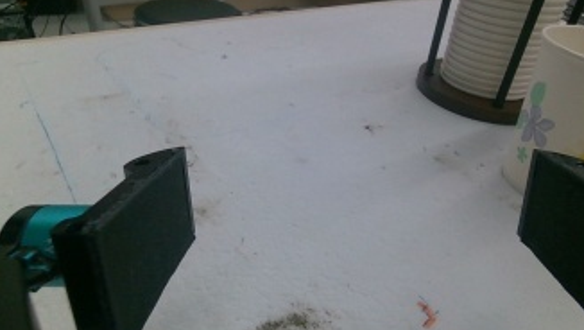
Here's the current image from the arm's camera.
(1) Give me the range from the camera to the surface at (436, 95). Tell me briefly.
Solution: About 29.1 cm from the camera.
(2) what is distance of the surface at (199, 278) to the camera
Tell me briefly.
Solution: Maybe 15.5 cm.
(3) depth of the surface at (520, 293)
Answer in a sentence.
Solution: Its depth is about 15.4 cm.
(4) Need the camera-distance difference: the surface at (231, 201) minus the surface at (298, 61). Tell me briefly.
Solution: -15.4 cm, approximately.
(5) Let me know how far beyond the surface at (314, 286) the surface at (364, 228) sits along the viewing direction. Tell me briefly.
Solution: Looks like 2.7 cm.
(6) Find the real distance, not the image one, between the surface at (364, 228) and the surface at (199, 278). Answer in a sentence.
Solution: It comes to 7.6 cm.
